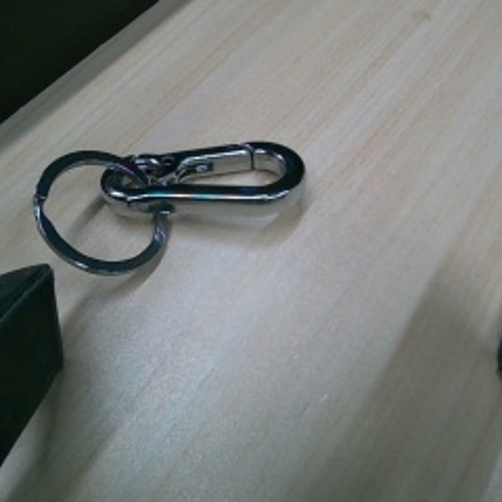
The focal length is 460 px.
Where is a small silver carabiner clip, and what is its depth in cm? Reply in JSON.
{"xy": [143, 187], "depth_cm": 10.9}
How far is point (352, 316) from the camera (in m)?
0.101
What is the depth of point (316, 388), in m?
0.094
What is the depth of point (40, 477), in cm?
8.6
